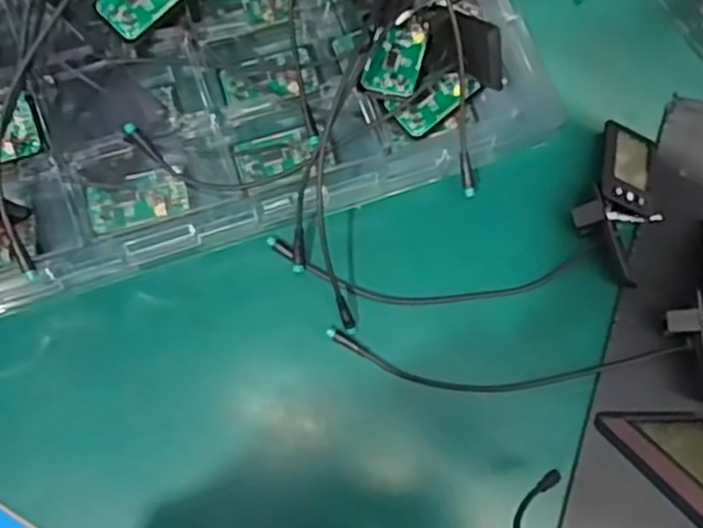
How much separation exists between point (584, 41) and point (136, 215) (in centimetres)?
40.5

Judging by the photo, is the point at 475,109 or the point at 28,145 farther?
the point at 475,109

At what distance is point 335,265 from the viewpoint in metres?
0.572

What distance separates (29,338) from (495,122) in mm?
399

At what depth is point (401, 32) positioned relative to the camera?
22.60 inches

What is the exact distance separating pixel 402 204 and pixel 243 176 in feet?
0.420

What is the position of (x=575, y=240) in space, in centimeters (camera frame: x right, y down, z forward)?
(17.7, -1.8, 58.3)

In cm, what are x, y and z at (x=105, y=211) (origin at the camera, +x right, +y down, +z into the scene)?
(-18.9, -4.0, 57.0)

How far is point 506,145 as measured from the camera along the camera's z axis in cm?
59.7

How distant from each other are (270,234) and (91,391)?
0.176m

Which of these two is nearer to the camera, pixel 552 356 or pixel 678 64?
pixel 552 356

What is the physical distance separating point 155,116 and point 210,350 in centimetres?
18.8

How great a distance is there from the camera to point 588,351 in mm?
564

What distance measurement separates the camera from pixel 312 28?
62.2 centimetres

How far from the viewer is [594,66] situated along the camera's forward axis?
63.5 cm

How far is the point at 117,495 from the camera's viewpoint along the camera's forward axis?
52.9 centimetres

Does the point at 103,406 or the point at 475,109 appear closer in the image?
the point at 103,406

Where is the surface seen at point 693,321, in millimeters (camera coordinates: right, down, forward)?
(244, 41, 524)

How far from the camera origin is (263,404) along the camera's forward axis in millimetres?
568

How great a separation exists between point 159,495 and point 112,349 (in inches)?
4.42

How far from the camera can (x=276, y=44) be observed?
0.617m
